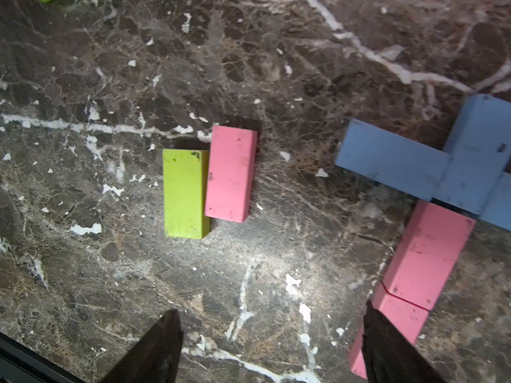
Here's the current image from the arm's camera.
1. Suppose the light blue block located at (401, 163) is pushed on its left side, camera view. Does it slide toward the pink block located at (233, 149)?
No
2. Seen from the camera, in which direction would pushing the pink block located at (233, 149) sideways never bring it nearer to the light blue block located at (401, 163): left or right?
Left
